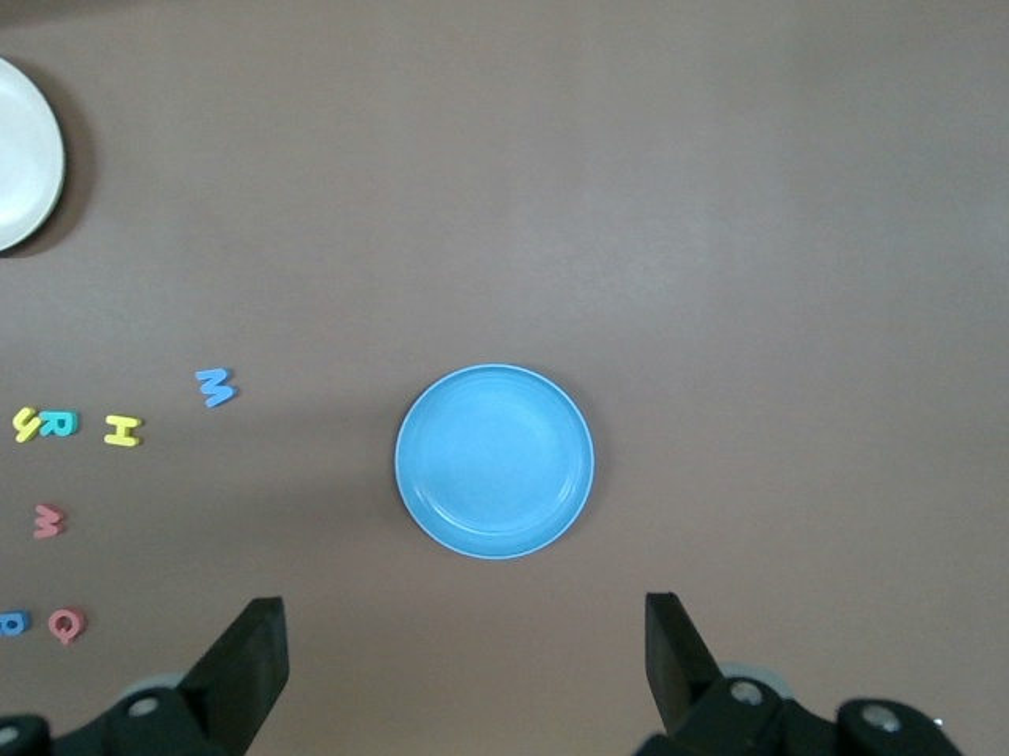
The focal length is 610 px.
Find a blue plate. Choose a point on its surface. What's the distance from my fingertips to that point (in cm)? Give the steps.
Where the fingertips would meet: pixel (467, 602), depth: about 16.4 cm
Blue plate: pixel (495, 463), depth: about 62.8 cm
Forward = object depth - fingertip depth = 62.8 - 16.4 = 46.4 cm
Right of the fingertips: about -0.1 cm
Down from the fingertips: about 2.6 cm
Distance = sqrt(forward^2 + right^2 + down^2) = sqrt(46.4^2 + (-0.1)^2 + 2.6^2) = 46.5 cm
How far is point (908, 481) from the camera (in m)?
0.625
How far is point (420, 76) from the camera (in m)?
0.597
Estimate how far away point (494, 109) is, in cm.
59.9
